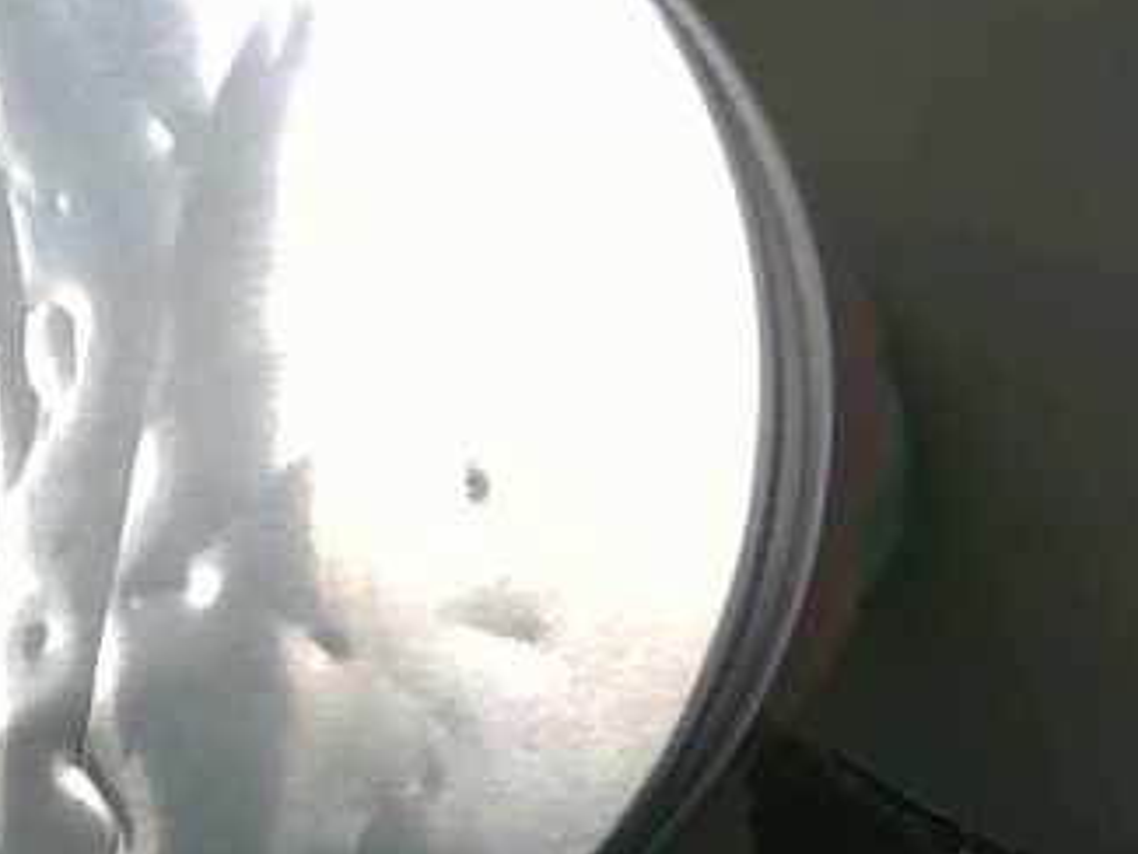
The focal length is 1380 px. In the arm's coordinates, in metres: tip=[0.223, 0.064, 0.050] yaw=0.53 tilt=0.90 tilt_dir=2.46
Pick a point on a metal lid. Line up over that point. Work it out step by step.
Metal lid: at (236, 397)
Going straight down, the gripper lands at: (336, 778)
Offset right in the picture ~ 0.018 m (as if seen from straight overhead; perspective puts the point's pixel left of the landing spot)
Offset up in the picture ~ 0.036 m
Picture right, in the arm's axes = (cos(yaw), sin(yaw)) = (cos(0.53), sin(0.53)) = (0.863, 0.506)
Picture up, in the arm's axes = (-sin(yaw), cos(yaw)) = (-0.506, 0.863)
Move = offset right * picture right + offset up * picture up = 0.018 * (0.863, 0.506) + 0.036 * (-0.506, 0.863) = (-0.003, 0.040) m
New position = tip + move = (0.223, 0.064) + (-0.003, 0.040) = (0.220, 0.104) m
Length of the move = sqrt((-0.003)**2 + 0.040**2) = 0.040 m
Lined up before moving (within 0.02 m)? 0.040 >= 0.02, so no
